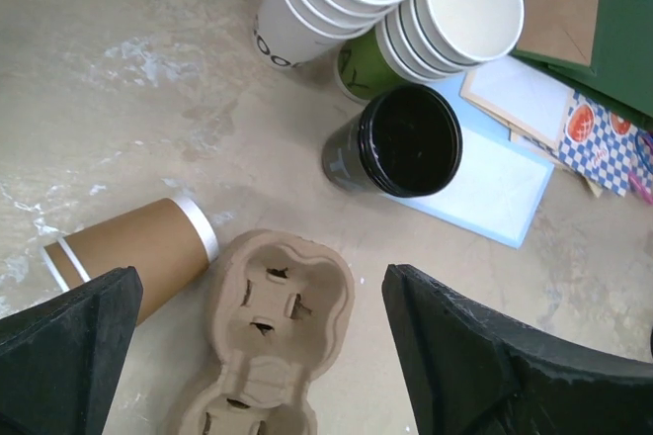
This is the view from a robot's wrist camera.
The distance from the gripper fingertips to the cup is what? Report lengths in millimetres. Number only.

164

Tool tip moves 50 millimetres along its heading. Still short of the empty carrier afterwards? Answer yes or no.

yes

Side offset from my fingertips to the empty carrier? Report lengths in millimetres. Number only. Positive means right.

+4

